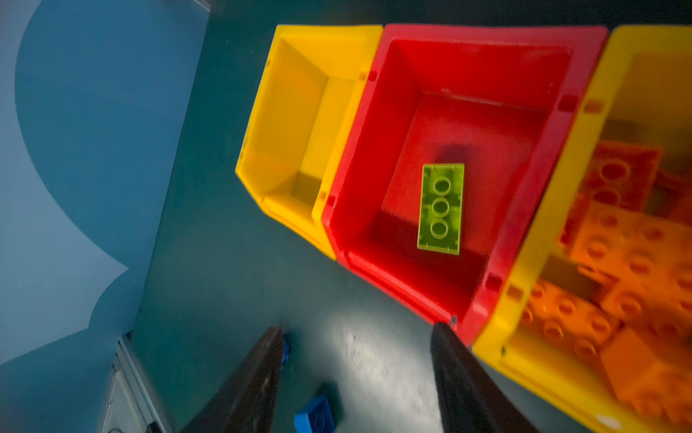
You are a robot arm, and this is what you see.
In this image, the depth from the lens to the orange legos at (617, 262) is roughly 124 millimetres.
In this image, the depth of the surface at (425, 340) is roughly 212 millimetres.
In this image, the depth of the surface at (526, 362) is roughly 138 millimetres.
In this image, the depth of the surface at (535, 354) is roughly 141 millimetres.
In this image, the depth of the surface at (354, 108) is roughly 178 millimetres.
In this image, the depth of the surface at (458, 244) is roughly 183 millimetres.
